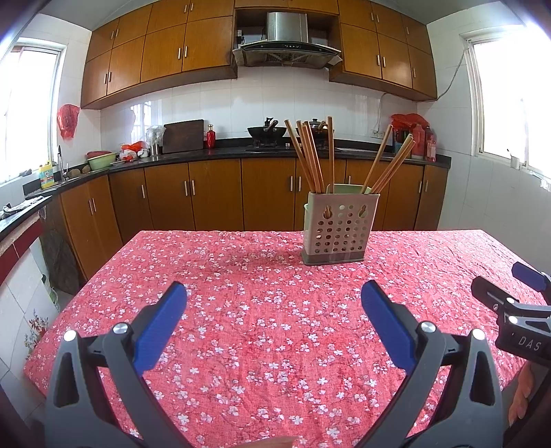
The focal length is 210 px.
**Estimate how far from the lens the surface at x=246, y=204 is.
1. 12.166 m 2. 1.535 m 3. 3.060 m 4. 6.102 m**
2

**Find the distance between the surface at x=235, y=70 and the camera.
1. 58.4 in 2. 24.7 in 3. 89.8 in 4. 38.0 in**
1

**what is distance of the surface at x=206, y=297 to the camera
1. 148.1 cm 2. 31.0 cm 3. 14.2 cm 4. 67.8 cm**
2

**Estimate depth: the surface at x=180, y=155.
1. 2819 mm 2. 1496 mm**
2

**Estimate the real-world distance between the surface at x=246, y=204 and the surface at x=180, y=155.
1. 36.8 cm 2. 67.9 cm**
2

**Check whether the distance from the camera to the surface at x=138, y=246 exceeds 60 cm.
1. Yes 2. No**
2

